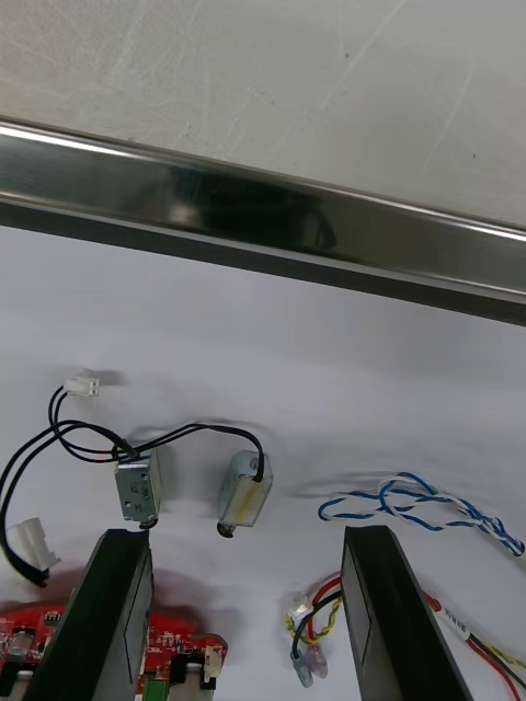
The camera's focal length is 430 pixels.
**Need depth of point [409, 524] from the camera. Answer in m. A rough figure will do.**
roughly 0.15 m

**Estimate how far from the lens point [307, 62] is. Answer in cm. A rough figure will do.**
roughly 9 cm

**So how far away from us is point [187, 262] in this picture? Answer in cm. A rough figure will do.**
roughly 10 cm

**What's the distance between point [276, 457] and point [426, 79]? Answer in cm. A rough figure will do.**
roughly 11 cm

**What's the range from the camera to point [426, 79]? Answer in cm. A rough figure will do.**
roughly 9 cm

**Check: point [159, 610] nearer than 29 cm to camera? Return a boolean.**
true

